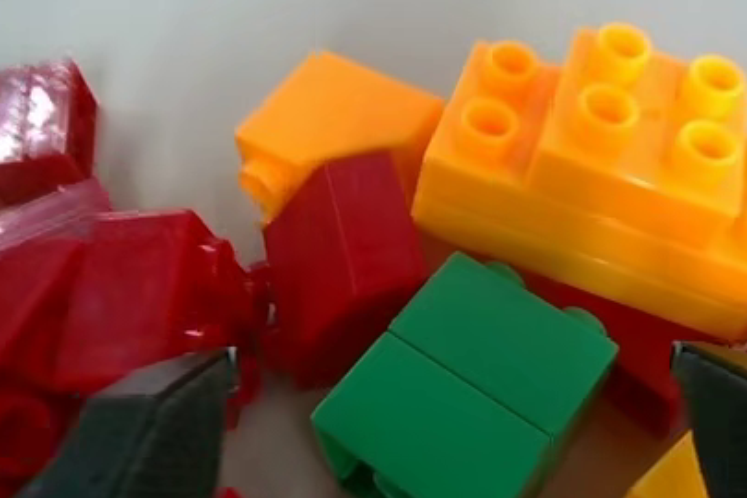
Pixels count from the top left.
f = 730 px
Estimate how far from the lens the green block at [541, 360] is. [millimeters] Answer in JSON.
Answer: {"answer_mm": 107}
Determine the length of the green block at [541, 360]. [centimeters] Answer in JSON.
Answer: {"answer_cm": 3.0}
